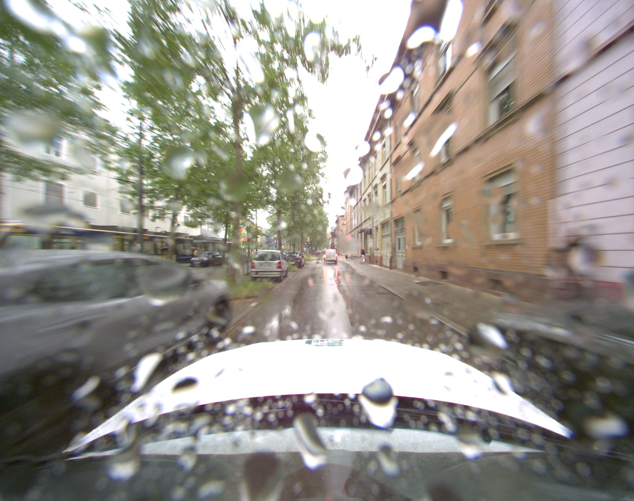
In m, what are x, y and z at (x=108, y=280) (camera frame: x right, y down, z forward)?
(-2.00, 0.29, 2.23)

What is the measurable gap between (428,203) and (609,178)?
7.04 meters

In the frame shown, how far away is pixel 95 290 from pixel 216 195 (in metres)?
7.27

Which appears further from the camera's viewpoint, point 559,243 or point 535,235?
point 535,235

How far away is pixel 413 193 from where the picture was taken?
496 inches

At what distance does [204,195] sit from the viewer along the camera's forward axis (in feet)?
31.4

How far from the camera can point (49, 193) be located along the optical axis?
770 inches

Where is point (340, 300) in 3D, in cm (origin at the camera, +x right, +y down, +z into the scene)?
(59, 156, 736)

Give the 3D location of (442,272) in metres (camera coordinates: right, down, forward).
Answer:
(5.01, 0.94, 9.84)

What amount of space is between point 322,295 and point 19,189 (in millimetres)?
25067

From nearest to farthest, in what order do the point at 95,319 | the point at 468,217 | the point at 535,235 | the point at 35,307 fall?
the point at 35,307 → the point at 95,319 → the point at 535,235 → the point at 468,217

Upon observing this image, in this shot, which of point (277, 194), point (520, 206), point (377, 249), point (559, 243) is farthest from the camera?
point (377, 249)

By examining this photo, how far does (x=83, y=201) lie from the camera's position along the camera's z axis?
73.1ft

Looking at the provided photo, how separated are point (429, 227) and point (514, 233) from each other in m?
4.86

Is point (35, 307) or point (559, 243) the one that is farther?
point (559, 243)

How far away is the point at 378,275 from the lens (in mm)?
14100

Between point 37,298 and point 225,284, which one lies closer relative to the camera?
point 37,298

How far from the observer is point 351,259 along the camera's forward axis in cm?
3708

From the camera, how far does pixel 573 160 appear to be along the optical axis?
4626 millimetres

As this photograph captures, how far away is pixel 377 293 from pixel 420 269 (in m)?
4.56

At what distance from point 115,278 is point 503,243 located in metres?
8.09

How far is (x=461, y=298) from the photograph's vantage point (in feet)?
21.7

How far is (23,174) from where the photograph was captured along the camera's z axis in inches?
91.7
